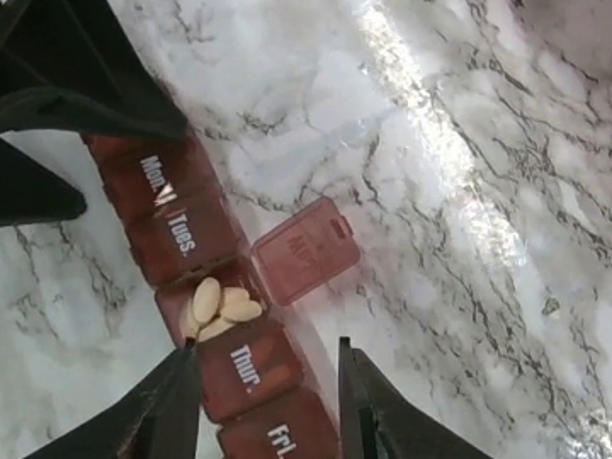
Of the spot at pixel 220,119 and the spot at pixel 315,235, the one sitting further away is the spot at pixel 220,119.
Between the spot at pixel 388,123 and the spot at pixel 402,413, the one closer to the camera is the spot at pixel 402,413.
The vector from the spot at pixel 388,123 to the spot at pixel 249,138 has a length of 5.9cm.
